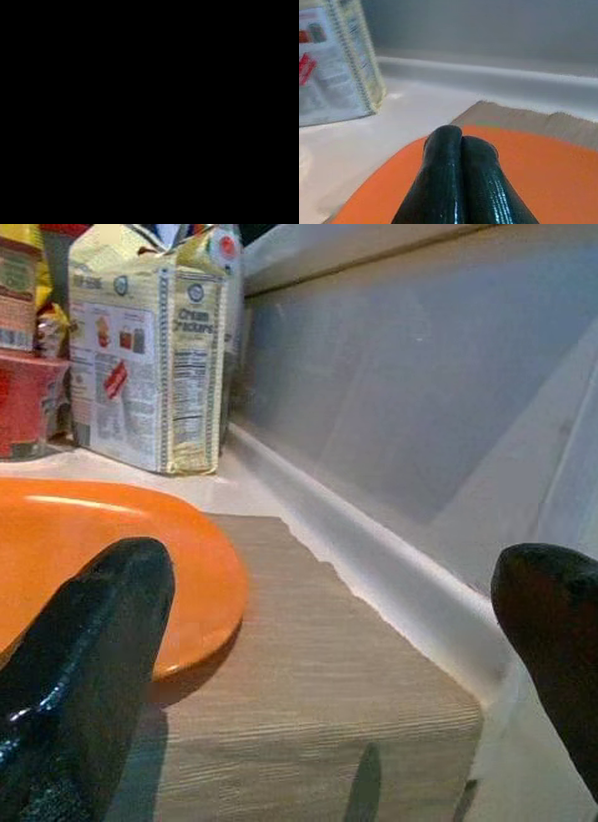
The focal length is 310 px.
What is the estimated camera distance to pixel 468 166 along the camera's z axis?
0.247ft

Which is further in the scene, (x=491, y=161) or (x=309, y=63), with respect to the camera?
(x=309, y=63)

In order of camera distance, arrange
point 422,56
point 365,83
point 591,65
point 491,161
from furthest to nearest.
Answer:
point 422,56 → point 365,83 → point 591,65 → point 491,161

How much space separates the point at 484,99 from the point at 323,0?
0.674ft

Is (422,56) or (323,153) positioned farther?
(422,56)

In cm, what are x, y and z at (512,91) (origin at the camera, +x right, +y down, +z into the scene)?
(7.5, -2.3, 35.3)

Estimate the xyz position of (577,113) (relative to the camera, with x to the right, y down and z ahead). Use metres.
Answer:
(0.130, 0.002, 0.310)

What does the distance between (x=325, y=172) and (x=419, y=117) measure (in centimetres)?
12.4

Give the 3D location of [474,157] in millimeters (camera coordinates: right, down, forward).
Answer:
(7, 12, 79)

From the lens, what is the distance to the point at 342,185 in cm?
26.2

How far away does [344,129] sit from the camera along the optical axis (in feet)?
1.159

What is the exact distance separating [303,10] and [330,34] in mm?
34

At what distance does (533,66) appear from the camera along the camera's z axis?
338 millimetres

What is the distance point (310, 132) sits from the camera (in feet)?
1.176

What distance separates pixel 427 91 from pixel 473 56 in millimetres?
82

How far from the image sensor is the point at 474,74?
381 mm

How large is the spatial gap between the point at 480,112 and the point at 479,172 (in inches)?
10.78

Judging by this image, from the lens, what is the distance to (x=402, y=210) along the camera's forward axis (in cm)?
6.8

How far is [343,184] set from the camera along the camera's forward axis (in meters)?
0.264

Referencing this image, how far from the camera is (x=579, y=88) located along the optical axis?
1.012 ft

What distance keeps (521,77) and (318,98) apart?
239 millimetres

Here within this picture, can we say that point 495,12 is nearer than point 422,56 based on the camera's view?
Yes

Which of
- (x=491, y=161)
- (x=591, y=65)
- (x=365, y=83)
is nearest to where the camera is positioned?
(x=491, y=161)
